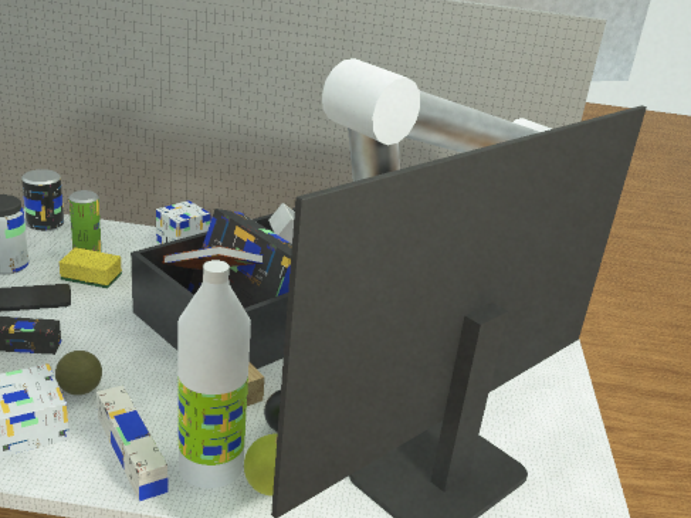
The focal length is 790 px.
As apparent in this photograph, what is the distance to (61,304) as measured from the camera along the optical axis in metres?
1.38

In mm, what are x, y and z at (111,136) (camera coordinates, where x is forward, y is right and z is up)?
(1898, -560, 291)

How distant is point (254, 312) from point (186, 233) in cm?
42.5

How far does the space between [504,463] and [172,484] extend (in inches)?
18.33

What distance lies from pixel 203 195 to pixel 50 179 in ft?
1.40

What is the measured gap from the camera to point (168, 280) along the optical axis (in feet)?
4.17

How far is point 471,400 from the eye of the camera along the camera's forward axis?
100.5 cm

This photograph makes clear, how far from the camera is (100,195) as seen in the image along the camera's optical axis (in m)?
1.97

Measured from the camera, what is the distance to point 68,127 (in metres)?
1.90

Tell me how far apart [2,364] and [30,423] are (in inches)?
8.61

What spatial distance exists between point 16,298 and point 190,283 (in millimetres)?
300

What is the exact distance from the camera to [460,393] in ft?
3.25

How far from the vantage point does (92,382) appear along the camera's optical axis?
1.16 metres

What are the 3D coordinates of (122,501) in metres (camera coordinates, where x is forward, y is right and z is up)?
(1.004, -0.285, -0.310)

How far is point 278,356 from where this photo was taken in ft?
4.29

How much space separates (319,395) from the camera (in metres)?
0.81

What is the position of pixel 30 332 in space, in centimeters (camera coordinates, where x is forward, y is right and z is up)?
(124.1, -49.5, -11.6)
